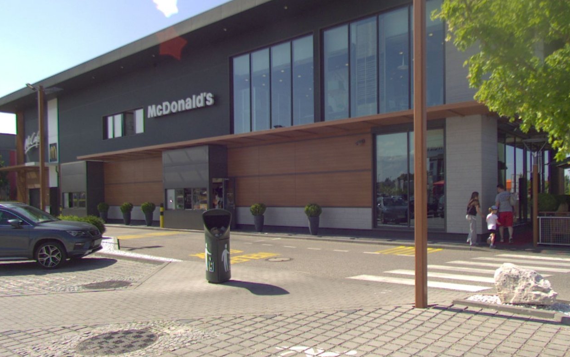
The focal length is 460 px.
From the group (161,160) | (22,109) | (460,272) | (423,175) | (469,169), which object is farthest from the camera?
(22,109)

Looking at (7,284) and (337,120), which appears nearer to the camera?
(7,284)

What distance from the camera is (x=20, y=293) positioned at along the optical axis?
8.60 metres

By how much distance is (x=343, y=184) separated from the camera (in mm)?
17155

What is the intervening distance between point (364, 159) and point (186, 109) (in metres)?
10.7

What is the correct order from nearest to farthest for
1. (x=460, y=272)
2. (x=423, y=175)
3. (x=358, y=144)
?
(x=423, y=175)
(x=460, y=272)
(x=358, y=144)

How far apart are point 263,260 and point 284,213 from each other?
7165mm

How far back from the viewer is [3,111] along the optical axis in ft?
124

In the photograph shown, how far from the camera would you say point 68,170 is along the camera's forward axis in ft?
98.3

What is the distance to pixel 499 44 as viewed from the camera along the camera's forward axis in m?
2.25

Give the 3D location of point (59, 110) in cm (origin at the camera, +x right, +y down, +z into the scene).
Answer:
(-1610, -468, 3342)

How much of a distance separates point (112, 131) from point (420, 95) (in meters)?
25.9

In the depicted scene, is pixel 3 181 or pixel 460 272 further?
pixel 3 181

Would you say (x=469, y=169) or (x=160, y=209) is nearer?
(x=469, y=169)

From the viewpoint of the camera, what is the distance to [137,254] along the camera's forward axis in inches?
549

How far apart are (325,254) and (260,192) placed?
7742mm

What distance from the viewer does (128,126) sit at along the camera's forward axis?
93.5 ft

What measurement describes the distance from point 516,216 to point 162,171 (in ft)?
52.8

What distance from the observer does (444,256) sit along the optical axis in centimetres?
1170

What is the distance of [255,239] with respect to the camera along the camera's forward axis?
17723mm

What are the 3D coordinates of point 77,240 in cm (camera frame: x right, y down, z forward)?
(-513, 150, 1136)

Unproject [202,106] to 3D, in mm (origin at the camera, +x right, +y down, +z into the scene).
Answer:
(-3974, -3356, 22368)

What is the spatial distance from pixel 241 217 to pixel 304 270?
11.1 meters
